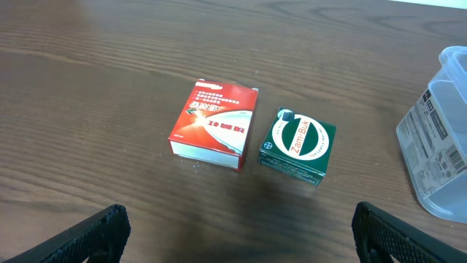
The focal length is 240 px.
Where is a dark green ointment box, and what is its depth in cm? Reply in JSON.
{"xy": [297, 143], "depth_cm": 22.7}
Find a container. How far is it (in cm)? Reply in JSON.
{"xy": [432, 127], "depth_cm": 20.3}
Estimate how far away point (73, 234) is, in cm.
6.8
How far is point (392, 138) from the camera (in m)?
0.270
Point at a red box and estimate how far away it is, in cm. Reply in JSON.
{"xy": [208, 137], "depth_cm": 22.3}
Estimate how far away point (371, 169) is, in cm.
24.4
